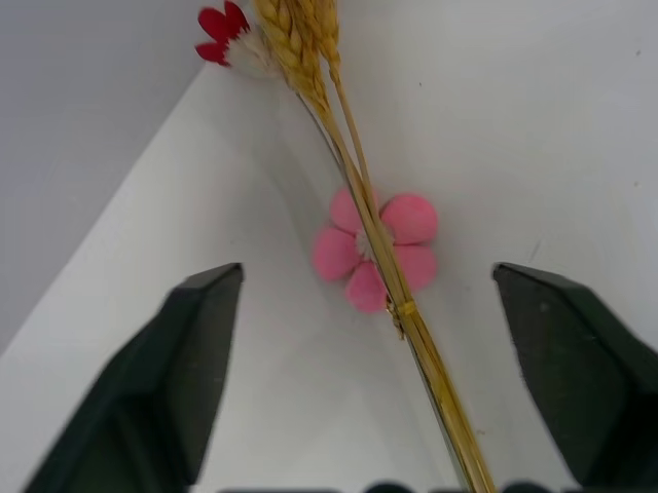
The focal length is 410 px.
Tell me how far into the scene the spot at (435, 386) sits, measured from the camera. Approximately 144 mm
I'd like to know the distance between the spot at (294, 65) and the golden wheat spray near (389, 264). Approximately 82 mm
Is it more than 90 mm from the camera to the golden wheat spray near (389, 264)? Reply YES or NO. YES
